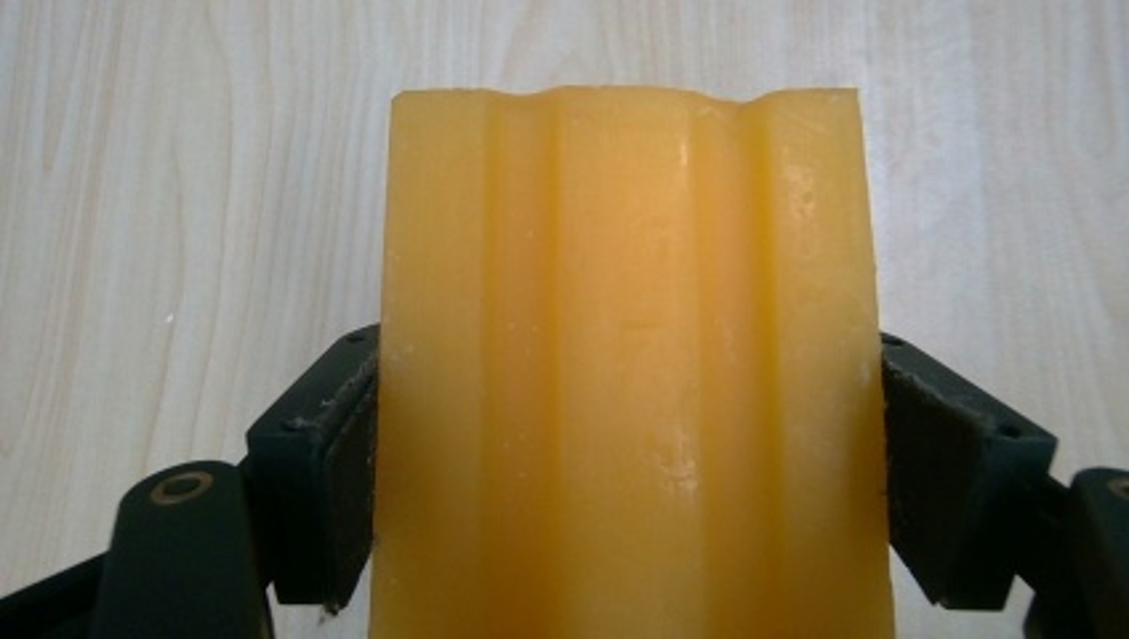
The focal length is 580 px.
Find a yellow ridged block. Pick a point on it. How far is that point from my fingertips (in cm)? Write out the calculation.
Where the fingertips would meet: pixel (614, 358), depth ≈ 11.4 cm
Yellow ridged block: pixel (627, 360), depth ≈ 7.4 cm
Forward = object depth - fingertip depth = 7.4 - 11.4 = -4.0 cm
Right of the fingertips ≈ -0.2 cm
Down from the fingertips ≈ -0.2 cm
Distance = sqrt(forward^2 + right^2 + down^2) = sqrt((-4.0)^2 + (-0.2)^2 + (-0.2)^2) = 4.0 cm
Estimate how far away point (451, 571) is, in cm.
7.4
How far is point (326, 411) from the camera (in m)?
0.068
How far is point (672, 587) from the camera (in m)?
0.072
